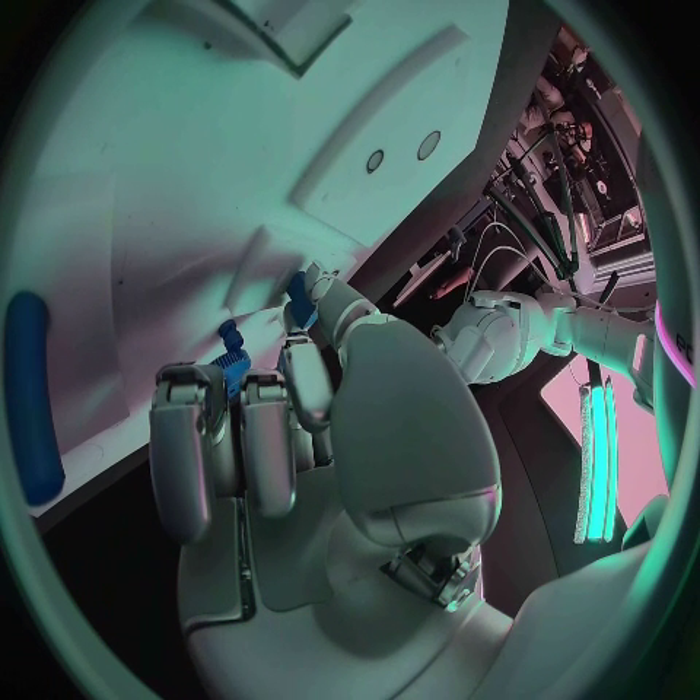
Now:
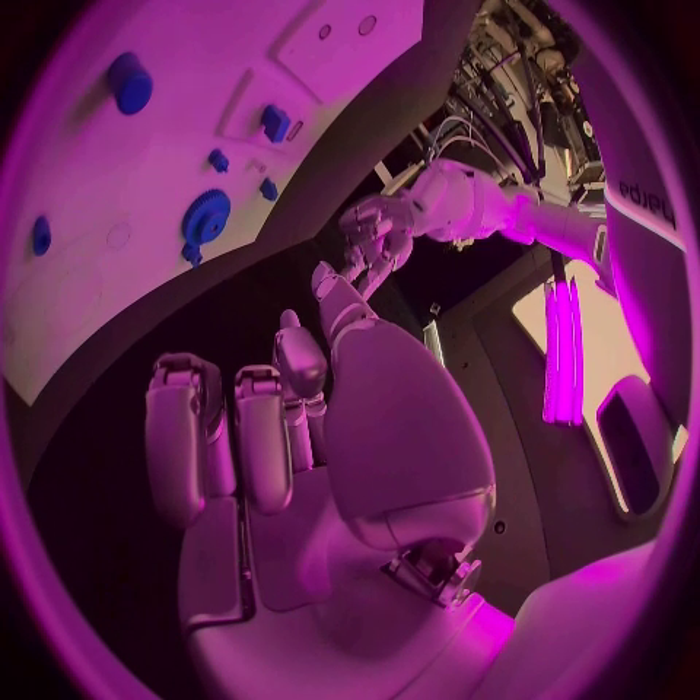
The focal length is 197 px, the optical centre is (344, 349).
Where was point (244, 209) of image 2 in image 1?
[269, 350]
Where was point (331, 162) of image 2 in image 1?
[367, 284]
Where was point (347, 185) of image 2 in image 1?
[380, 294]
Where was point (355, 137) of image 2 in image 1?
[393, 258]
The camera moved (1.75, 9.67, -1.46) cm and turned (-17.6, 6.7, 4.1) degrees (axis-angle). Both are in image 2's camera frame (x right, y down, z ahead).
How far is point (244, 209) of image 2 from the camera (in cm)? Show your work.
Match in image 1: (269, 350)
Lens distortion: too large to triangulate
Estimated depth ≈ 22.8 cm
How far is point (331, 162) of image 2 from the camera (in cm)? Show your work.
Match in image 1: (367, 284)
Lens distortion: too large to triangulate
Estimated depth ≈ 31.8 cm
